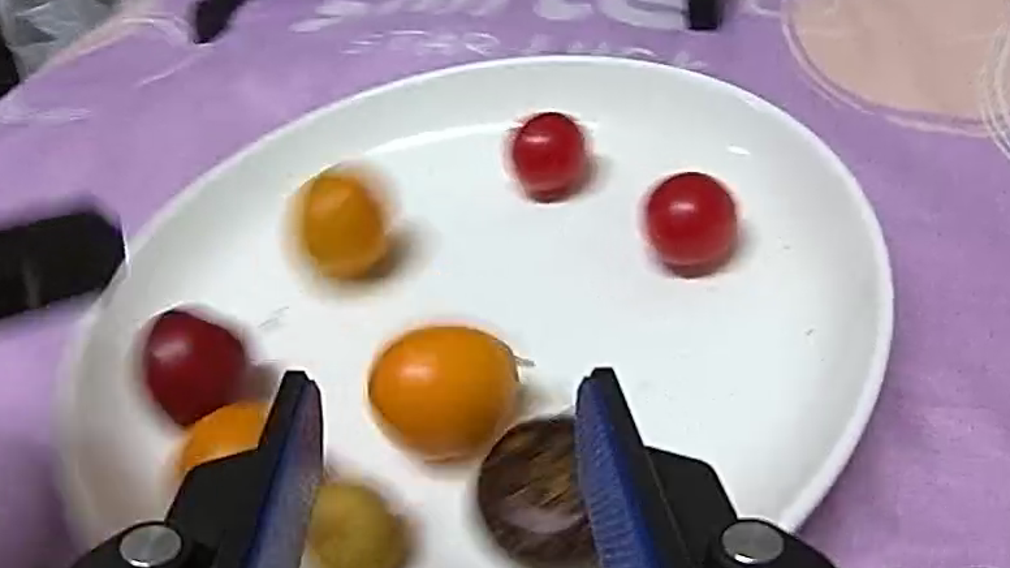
Q1. Taking the orange fruit located at (440, 388) as reference, does the red tomato located at (694, 224) lie to the right or left of it in the picture?
A1. Right.

Q2. Estimate the width of the red tomato located at (694, 224): is it above 5 centimeters?
A2. No.

Q3. To bring the orange fruit located at (440, 388) over to the red tomato located at (694, 224), does the robot need to move it down or up in the image?
A3. Up.

Q4. Would the robot find the orange fruit located at (440, 388) too wide for its fingers, which open to 1.6 centimeters?
A4. Yes.

